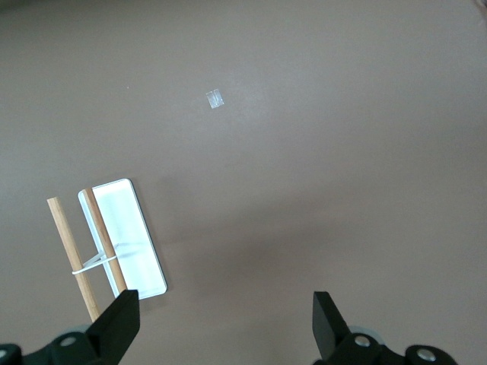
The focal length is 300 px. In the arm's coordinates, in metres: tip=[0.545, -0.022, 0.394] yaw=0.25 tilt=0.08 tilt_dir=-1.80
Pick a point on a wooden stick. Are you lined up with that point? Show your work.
Wooden stick: pixel (55, 205)
Where the gripper would land: (248, 184)
Error right in the picture ≈ -0.247 m
Error up in the picture ≈ 0.005 m (measured parallel to the ground, though from here the point appears below the landing spot)
Picture right, in the arm's axes = (cos(yaw), sin(yaw)) = (cos(0.25), sin(0.25)) = (0.969, 0.247)
Picture up, in the arm's axes = (-sin(yaw), cos(yaw)) = (-0.247, 0.969)
Move = error right × picture right + error up × picture up = -0.247 × (0.969, 0.247) + 0.005 × (-0.247, 0.969) = (-0.241, -0.056) m
New position = tip + move = (0.545, -0.022) + (-0.241, -0.056) = (0.304, -0.078) m
Length of the move = √((-0.241)² + (-0.056)²) = 0.247 m
Lined up (within 0.02 m)? 0.247 ≥ 0.02, so no
